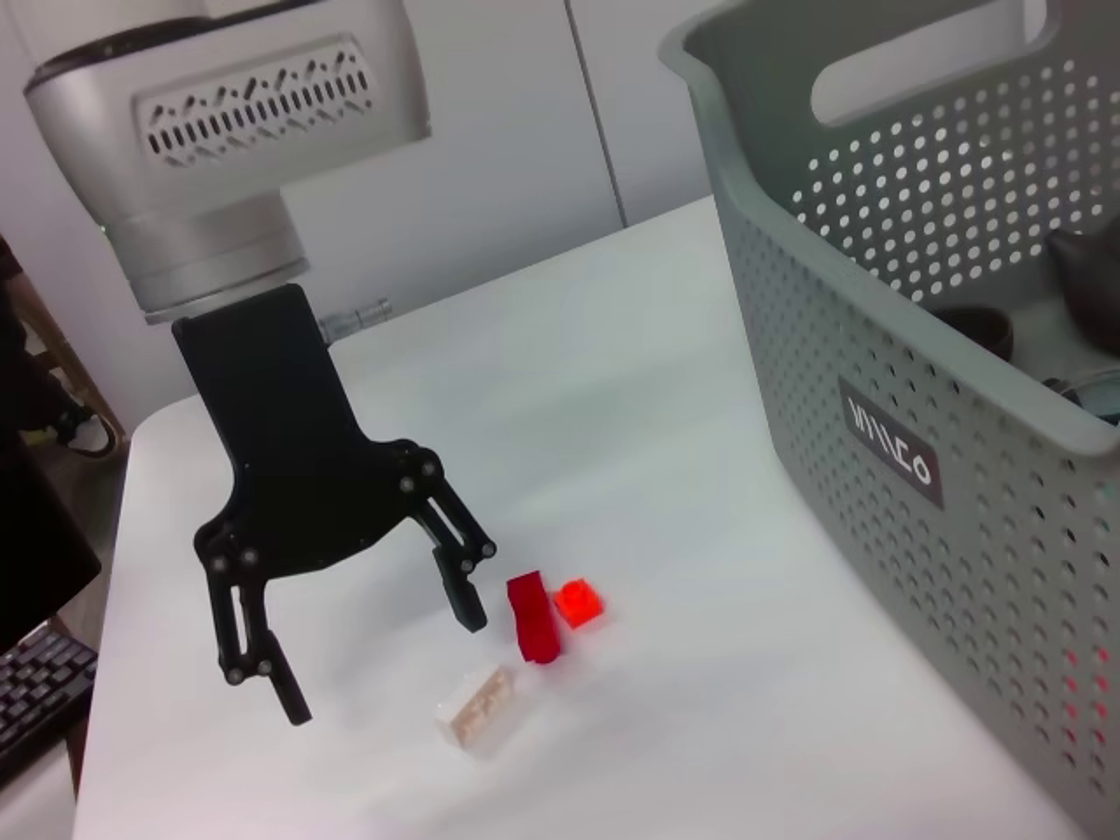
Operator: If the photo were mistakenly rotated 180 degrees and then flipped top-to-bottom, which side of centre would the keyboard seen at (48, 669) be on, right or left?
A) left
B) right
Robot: B)
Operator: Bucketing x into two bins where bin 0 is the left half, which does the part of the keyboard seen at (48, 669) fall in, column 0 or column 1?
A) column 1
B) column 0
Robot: B)
